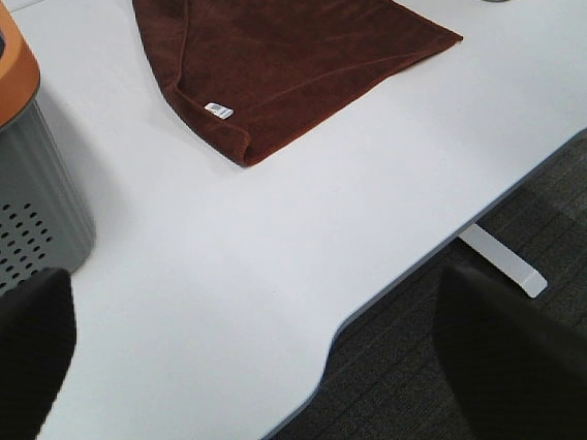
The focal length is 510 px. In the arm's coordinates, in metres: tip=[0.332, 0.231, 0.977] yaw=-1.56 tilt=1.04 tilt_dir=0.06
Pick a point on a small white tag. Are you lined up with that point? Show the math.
Small white tag: at (218, 110)
Going straight down, the gripper lands: below the picture
Gap right in the picture ≈ -0.050 m
Gap up in the picture ≈ 0.323 m
Picture right, in the arm's axes = (cos(yaw), sin(yaw)) = (cos(-1.56), sin(-1.56)) = (0.011, -1.000)
Picture up, in the arm's axes = (-sin(yaw), cos(yaw)) = (1.000, 0.011)
Move = gap right × picture right + gap up × picture up = -0.050 × (0.011, -1.000) + 0.323 × (1.000, 0.011) = (0.322, 0.054) m
Target = tip + move = (0.332, 0.231) + (0.322, 0.054) = (0.654, 0.285) m
Length of the move = √(0.322² + 0.054²) = 0.326 m
Lined up (within 0.02 m)? 0.326 ≥ 0.02, so no
